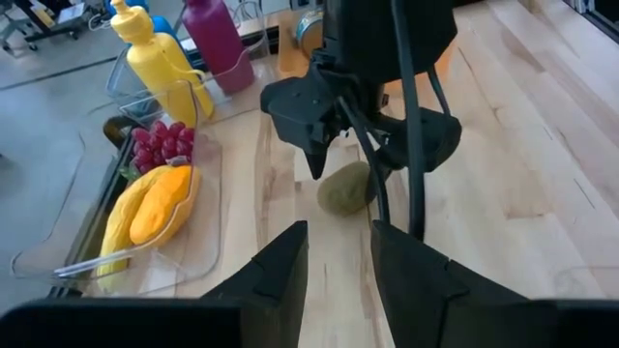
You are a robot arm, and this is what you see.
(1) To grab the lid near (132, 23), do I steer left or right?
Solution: left
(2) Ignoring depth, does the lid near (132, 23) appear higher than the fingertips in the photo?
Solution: yes
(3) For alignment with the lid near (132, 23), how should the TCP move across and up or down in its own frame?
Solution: left: 24.5 cm, up: 10.5 cm
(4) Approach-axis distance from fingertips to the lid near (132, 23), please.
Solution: 34.8 cm
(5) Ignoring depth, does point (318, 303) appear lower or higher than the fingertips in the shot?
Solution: lower
